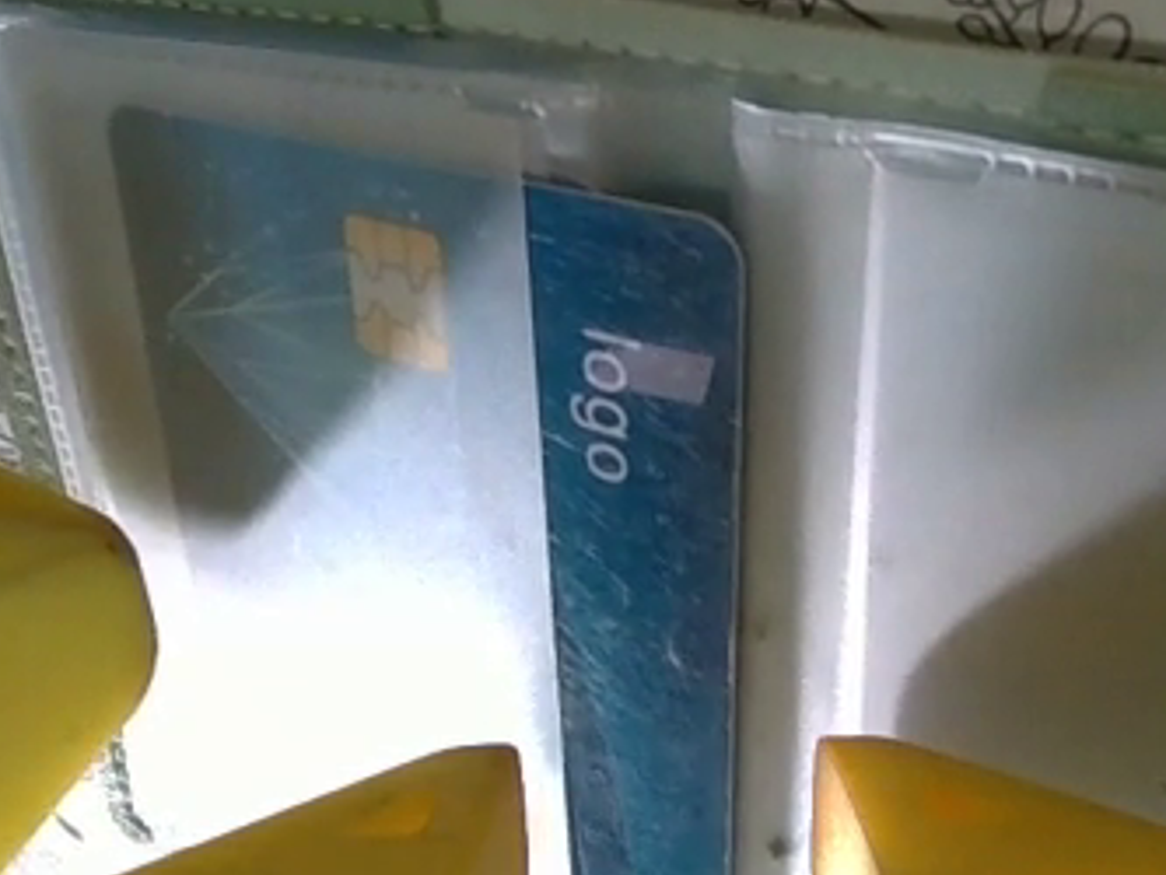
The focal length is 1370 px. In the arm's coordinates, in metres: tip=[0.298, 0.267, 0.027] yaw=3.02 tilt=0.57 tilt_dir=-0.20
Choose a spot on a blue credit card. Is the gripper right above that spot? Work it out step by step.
Blue credit card: pixel (639, 607)
Where the gripper would land: (751, 710)
Error right in the picture ≈ -0.009 m
Error up in the picture ≈ 0.006 m
Picture right, in the arm's axes = (cos(yaw), sin(yaw)) = (cos(3.02), sin(3.02)) = (-0.993, 0.121)
Picture up, in the arm's axes = (-sin(yaw), cos(yaw)) = (-0.121, -0.993)
Move = error right × picture right + error up × picture up = -0.009 × (-0.993, 0.121) + 0.006 × (-0.121, -0.993) = (0.008, -0.007) m
Target = tip + move = (0.298, 0.267) + (0.008, -0.007) = (0.306, 0.260) m
Distance to move = √(0.008² + (-0.007)²) = 0.011 m
Lined up (within 0.02 m)? 0.011 < 0.02, so yes
